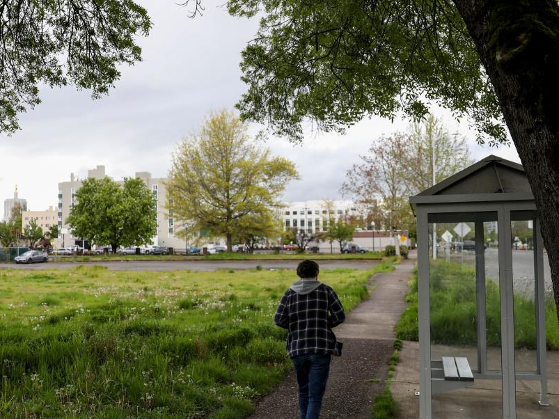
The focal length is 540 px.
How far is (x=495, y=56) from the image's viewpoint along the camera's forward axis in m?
3.09

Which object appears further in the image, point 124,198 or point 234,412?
point 124,198

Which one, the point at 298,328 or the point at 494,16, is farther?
the point at 298,328

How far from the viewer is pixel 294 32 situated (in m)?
8.65

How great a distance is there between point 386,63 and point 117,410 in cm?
616

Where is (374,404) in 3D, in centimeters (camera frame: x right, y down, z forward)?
(112, 230, 643)

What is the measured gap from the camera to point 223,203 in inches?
1877

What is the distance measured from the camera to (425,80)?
8.65 metres

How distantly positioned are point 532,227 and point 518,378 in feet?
5.48

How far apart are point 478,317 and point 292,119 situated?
5.05m

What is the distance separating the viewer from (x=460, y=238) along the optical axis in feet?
21.0

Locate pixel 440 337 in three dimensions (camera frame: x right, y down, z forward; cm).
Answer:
(167, 132, 566)

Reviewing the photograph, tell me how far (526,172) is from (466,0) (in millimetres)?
1236

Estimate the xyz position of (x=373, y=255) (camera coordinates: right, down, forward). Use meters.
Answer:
(9.10, 4.41, 52.59)

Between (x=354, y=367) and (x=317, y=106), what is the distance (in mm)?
4389

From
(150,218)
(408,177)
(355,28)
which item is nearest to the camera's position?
(355,28)

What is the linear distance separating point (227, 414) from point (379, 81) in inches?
222

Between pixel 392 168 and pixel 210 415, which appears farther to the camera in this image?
pixel 392 168

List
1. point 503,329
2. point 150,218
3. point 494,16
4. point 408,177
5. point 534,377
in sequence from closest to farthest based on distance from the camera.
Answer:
1. point 494,16
2. point 503,329
3. point 534,377
4. point 408,177
5. point 150,218

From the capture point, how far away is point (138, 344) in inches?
327

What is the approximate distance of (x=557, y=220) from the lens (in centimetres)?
278

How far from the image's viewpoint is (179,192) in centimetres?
4707

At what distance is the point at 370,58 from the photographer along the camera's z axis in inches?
328
